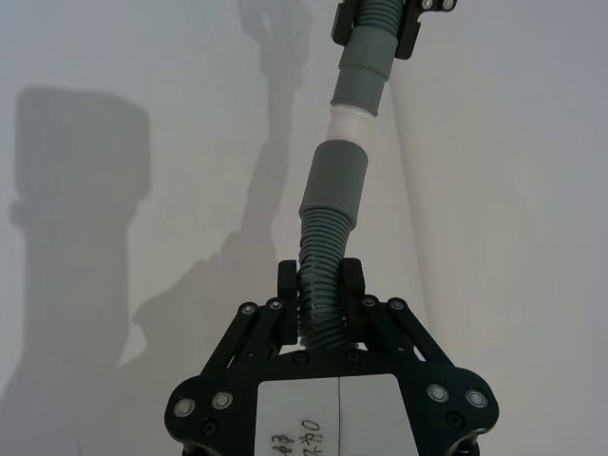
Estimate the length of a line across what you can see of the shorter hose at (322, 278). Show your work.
Real size ≈ 1.7 cm
Edges: (298, 278), (338, 278)
Size in the image = 338 − 298 = 40 px
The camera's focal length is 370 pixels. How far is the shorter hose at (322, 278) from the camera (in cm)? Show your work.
Distance = focal length × real size ÷ size in the image = 370 × 1.7 ÷ 40 = 15.7 cm
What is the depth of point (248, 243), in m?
0.219
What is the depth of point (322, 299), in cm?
15.7
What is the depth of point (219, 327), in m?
0.200
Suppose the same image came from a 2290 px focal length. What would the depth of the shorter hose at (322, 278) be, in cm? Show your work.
Distance = focal length × real size ÷ size in the image = 2290 × 1.7 ÷ 40 = 97.3 cm
